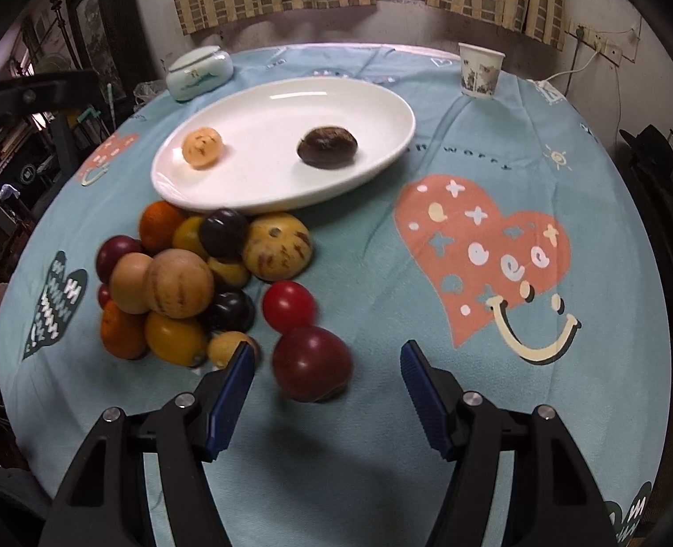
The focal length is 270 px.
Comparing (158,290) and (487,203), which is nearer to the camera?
(158,290)

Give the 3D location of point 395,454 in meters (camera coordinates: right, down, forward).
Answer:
(0.032, 0.095, 0.119)

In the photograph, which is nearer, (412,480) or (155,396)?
(412,480)

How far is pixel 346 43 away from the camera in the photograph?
18.06 inches

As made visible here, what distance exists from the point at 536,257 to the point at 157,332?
262mm

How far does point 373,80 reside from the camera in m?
0.330

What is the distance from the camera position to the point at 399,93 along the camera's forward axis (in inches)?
11.94

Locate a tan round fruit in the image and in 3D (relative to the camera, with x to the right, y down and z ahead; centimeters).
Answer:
(203, 147), at (-12.6, -12.1, 21.7)

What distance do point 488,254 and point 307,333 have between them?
0.136 meters

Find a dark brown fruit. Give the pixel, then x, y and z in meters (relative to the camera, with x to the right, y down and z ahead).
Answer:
(327, 147), at (-0.006, -0.099, 0.197)

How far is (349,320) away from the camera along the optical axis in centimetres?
15.8

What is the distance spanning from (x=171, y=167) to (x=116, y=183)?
0.139 m

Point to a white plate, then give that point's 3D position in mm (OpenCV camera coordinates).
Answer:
[262,116], at (-88, -190, 281)

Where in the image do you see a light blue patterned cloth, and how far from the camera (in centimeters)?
(488,187), 20.0 centimeters

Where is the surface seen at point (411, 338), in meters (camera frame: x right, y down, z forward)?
(0.043, 0.037, 0.150)

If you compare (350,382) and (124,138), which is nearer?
(350,382)

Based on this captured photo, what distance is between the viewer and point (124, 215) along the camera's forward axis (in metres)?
0.228

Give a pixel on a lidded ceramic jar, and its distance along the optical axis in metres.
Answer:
(199, 73), 0.336 metres

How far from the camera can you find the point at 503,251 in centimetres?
17.1

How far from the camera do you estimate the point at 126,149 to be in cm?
31.1

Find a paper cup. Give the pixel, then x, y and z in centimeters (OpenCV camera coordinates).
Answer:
[480, 74], at (20.5, -28.1, 26.7)

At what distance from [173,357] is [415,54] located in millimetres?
609

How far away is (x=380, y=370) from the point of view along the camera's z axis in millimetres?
143
